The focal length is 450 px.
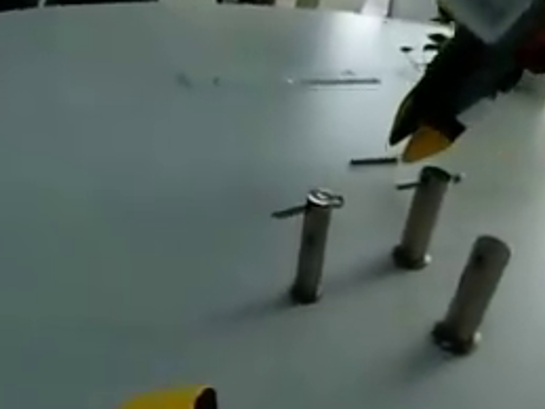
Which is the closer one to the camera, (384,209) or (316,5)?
(384,209)

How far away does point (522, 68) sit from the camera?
289 mm

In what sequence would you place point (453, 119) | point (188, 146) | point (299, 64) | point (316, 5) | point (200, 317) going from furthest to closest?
point (316, 5)
point (299, 64)
point (188, 146)
point (453, 119)
point (200, 317)

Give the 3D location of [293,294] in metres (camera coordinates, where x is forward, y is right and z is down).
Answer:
(0.250, 0.011, 0.050)

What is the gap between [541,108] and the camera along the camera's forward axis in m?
0.698

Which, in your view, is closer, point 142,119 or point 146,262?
point 146,262

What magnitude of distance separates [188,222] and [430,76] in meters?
0.235

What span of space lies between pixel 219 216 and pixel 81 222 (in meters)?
0.099

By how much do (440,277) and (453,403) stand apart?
0.101 m

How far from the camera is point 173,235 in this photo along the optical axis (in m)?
0.284

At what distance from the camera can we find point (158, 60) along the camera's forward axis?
586 millimetres

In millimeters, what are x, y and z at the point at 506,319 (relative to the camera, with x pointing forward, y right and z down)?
(239, 139, 73)

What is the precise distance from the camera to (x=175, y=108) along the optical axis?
17.74 inches

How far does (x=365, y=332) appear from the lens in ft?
0.751

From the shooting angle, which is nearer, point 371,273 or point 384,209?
point 371,273

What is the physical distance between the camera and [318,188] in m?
0.351

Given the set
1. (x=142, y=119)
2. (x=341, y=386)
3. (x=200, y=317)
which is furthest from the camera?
(x=142, y=119)

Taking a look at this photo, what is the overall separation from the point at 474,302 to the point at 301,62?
0.539 m

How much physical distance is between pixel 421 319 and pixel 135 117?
327 mm

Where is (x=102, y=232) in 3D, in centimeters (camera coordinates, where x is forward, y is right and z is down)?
(27.7, -11.4, 1.8)

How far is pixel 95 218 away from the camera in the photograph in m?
0.289

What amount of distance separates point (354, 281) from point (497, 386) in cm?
10.4

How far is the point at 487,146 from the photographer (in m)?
0.480
